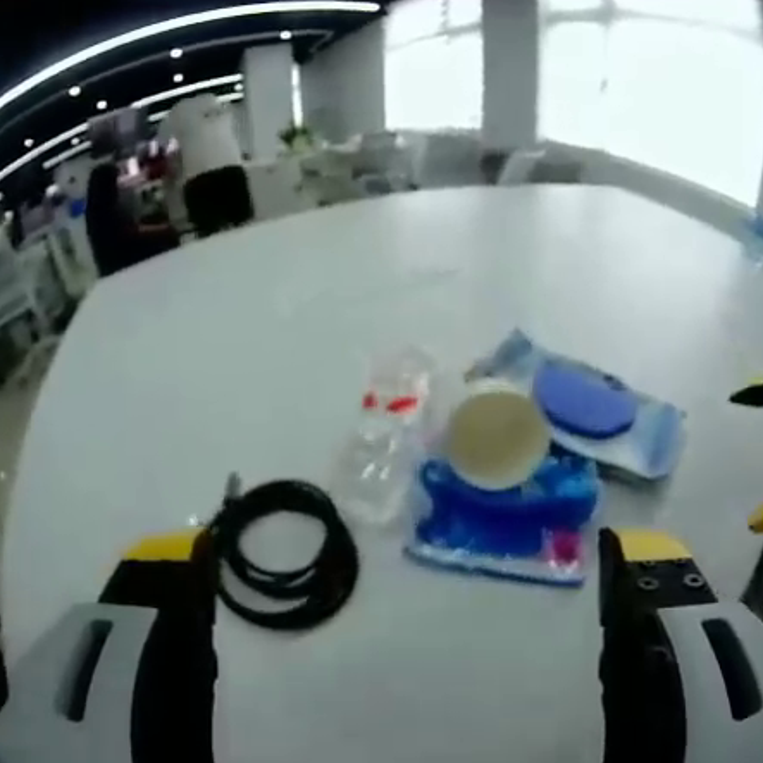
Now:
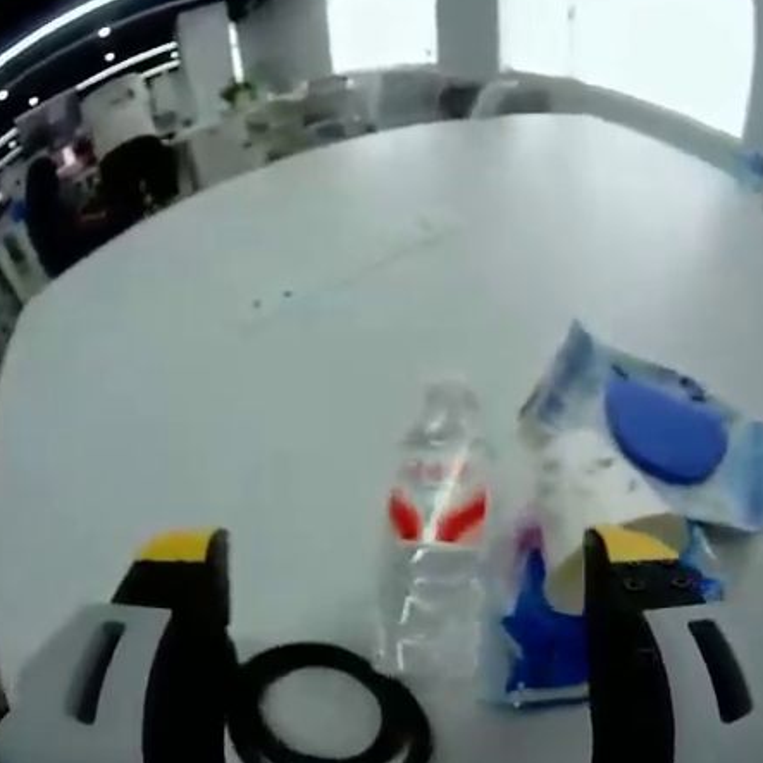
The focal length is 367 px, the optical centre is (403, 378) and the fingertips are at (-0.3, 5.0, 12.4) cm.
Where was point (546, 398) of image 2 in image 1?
[486, 372]
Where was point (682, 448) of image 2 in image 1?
[592, 414]
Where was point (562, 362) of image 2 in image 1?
[500, 353]
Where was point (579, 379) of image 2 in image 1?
[513, 365]
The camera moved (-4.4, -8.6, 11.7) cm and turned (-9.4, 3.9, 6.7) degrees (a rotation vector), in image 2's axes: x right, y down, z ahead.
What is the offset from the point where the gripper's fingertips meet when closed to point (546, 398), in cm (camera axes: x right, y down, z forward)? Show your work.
Match in image 1: (486, 372)
Lens distortion: small
Without the rotation = (486, 372) rotated by (9.4, -3.9, -6.7) degrees = (457, 303)
Parallax in y = 303 − 398 = -95 px
Pixels from centre = 303 − 378 = -75 px
Depth = (focal length × move down − pixels from centre × move ahead) / parallax = (367 × (-8.6) − (-75) × 11.7) / (-95) = (-3156.2 − (-877.5)) / (-95) = -2278.7 / (-95) = 24.0 cm
Right of the camera ≈ 9.9 cm
Down from the camera ≈ 1.4 cm
Offset = (right, down, depth) − fingertips = (9.9, 1.4, 24.0) − (-0.3, 5.0, 12.4) = (10.2, -3.6, 11.6) cm
Between the fingers? no
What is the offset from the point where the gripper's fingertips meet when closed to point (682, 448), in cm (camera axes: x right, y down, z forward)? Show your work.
Match in image 1: (592, 414)
Lens distortion: too large to triangulate
Estimated depth ≈ 19.8 cm
Right of the camera ≈ 19.6 cm
Down from the camera ≈ 4.9 cm
Offset = (right, down, depth) − fingertips = (19.6, 4.9, 19.8) − (-0.3, 5.0, 12.4) = (19.9, -0.1, 7.4) cm
Between the fingers? no
